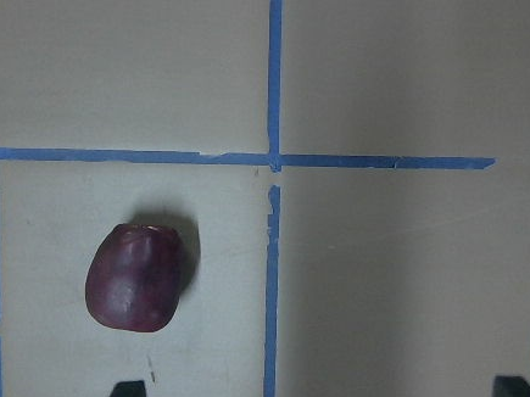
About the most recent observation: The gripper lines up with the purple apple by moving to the left.
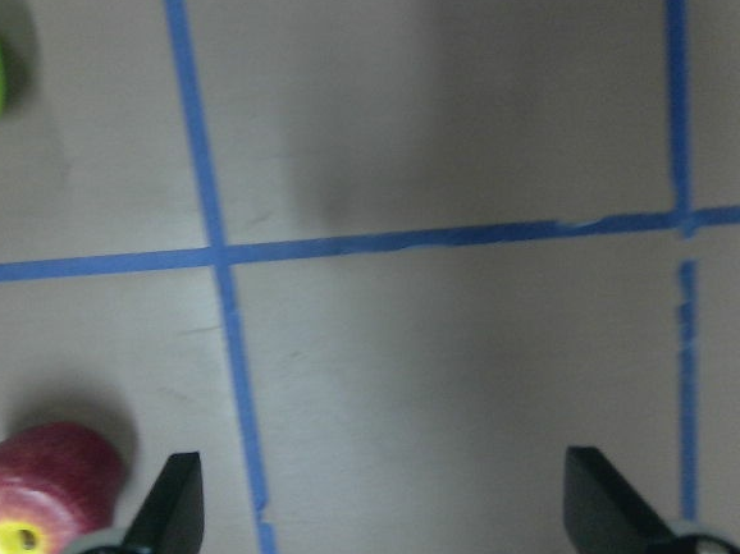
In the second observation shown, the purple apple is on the left.
